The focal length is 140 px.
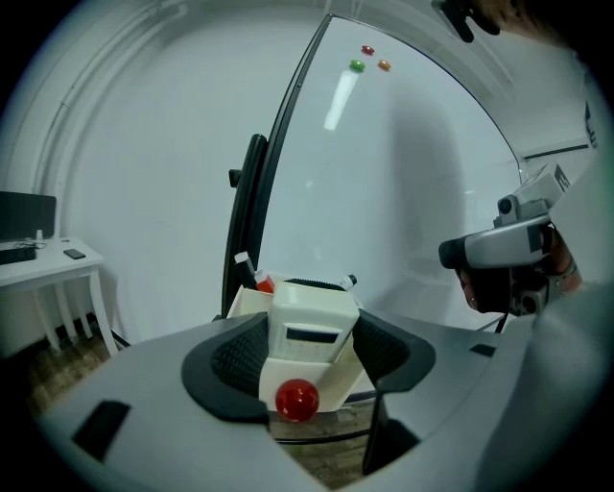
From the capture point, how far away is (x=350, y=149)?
0.177 metres

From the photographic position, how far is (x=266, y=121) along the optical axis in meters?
0.162

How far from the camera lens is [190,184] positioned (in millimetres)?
160

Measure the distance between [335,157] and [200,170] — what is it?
18.6 cm

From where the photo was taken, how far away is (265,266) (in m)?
0.181

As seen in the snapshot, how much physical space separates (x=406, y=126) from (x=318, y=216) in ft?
0.763

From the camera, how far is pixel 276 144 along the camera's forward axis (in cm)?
16.5

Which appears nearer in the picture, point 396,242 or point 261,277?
point 261,277

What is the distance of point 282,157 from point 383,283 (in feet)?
0.750

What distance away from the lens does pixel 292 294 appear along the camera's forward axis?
0.265 feet

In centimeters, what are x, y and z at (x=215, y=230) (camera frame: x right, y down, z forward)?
(-12.0, -1.7, 16.9)

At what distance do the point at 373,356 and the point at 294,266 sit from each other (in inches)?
5.34

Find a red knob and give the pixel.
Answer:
[297, 401]

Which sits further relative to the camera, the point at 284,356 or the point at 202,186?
the point at 202,186

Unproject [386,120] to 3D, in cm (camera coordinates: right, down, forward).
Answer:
(12.8, -20.1, 17.8)

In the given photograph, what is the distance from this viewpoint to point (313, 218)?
0.593ft

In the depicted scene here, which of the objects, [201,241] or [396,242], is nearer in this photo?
[201,241]

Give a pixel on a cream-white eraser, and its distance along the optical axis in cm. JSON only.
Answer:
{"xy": [308, 341], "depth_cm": 7.8}

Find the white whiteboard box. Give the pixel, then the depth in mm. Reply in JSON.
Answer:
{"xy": [248, 302], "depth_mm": 128}

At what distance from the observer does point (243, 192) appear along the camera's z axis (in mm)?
156
